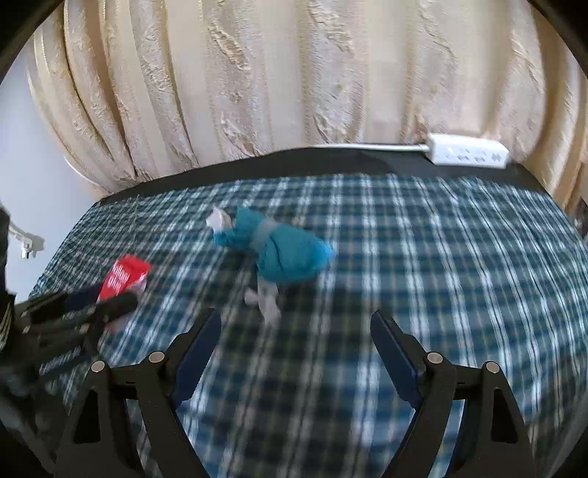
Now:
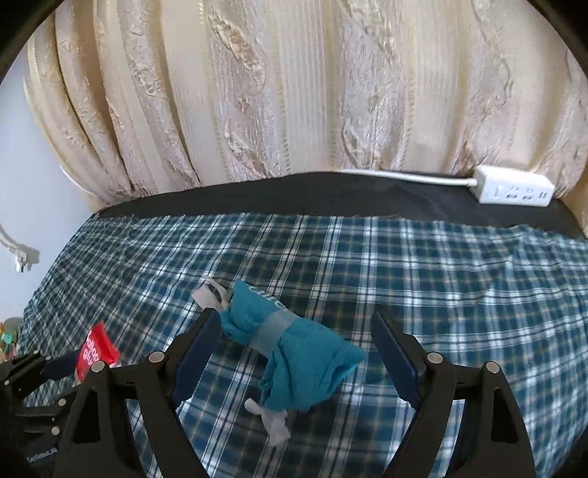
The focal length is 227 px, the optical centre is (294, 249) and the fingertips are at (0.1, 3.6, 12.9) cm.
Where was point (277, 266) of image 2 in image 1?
[266, 210]
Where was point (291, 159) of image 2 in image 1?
[275, 139]
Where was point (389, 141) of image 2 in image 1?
[352, 120]
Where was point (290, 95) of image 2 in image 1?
[273, 88]
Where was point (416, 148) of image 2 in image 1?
[375, 124]
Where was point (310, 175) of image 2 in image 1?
[291, 151]
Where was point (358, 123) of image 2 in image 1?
[326, 108]
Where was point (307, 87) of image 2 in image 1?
[285, 81]
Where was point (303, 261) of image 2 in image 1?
[285, 205]
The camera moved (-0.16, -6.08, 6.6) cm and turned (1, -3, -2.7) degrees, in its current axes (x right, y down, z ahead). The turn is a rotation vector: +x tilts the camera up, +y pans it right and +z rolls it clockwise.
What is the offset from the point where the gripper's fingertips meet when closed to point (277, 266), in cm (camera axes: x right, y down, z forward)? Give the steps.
Same point in image 1: (266, 210)
Lens distortion: small
Without the rotation = (266, 210) rotated by (-1, 3, 2.7) degrees = (280, 213)
Disparity in y = 213 - 266 = -53 px
Pixels from centre = 213 - 249 = -36 px
Depth = (focal length * move down - pixels from centre * move ahead) / disparity = (227 * (-6.08) - (-36) * 6.6) / (-53) = (-1380.16 - (-237.6)) / (-53) = -1142.56 / (-53) = 21.6 cm
Right of the camera = (x - centre x) * depth / focal length = (277 - 294) * 21.6 / 227 = -1.6 cm
Down from the camera = (y - centre y) * depth / focal length = (266 - 249) * 21.6 / 227 = 1.6 cm
Offset = (right, down, depth) - fingertips = (-1.6, 1.6, 21.6) - (0.1, 3.6, 12.9) = (-1.7, -2.0, 8.7) cm
Between the fingers? no
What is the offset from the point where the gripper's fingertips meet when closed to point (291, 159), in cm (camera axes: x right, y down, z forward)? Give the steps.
Same point in image 1: (275, 139)
Lens distortion: too large to triangulate
Depth ~ 30.5 cm
Right of the camera ~ -0.4 cm
Down from the camera ~ -12.9 cm
Offset = (right, down, depth) - fingertips = (-0.4, -12.9, 30.5) - (0.1, 3.6, 12.9) = (-0.5, -16.5, 17.6) cm
Between the fingers? no
